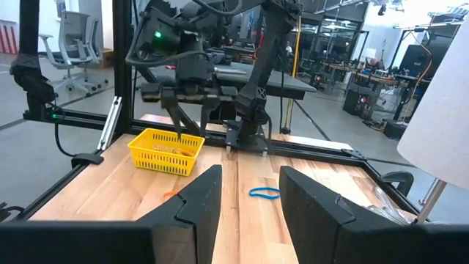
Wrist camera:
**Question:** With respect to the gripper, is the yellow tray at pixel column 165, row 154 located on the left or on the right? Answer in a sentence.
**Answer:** It's left for the yellow tray at pixel column 165, row 154.

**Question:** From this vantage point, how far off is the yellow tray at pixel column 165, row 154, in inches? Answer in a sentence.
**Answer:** I'd estimate 20.3 inches.

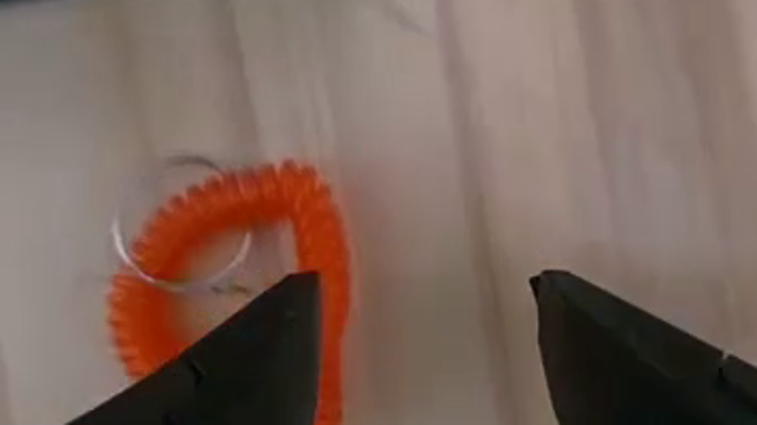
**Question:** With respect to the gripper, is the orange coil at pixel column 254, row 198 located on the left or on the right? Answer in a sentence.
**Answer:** It's left for the orange coil at pixel column 254, row 198.

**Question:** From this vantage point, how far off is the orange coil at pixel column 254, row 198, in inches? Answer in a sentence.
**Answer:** I'd estimate 4.9 inches.

